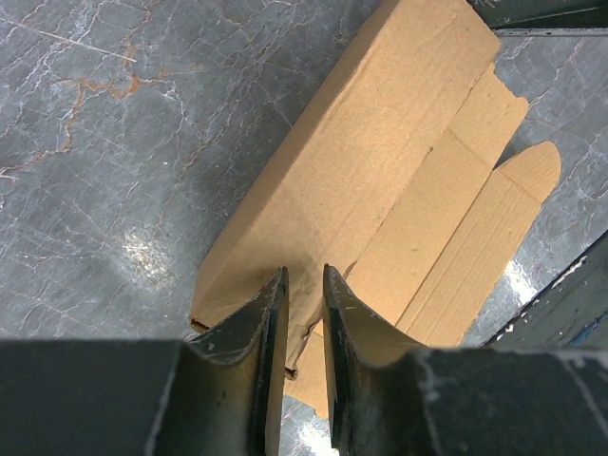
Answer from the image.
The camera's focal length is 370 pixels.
The spot at pixel x=590, y=246 sits deeper in the scene than the spot at pixel x=120, y=292, by 0.10 m.
The z-distance from the camera to the spot at pixel x=43, y=23 is 0.19 m.
The z-distance from the camera to the spot at pixel x=134, y=167 is 0.21 m.
Of the spot at pixel x=85, y=145 and the spot at pixel x=448, y=138, nearest the camera position is the spot at pixel x=85, y=145.
Relative to the camera, the spot at pixel x=95, y=370 sits at a depth of 0.03 m.
The spot at pixel x=95, y=370 lies at a distance from the spot at pixel x=134, y=167 of about 0.20 m.
Between the spot at pixel x=85, y=145 and the spot at pixel x=43, y=23, the distance is 0.06 m.
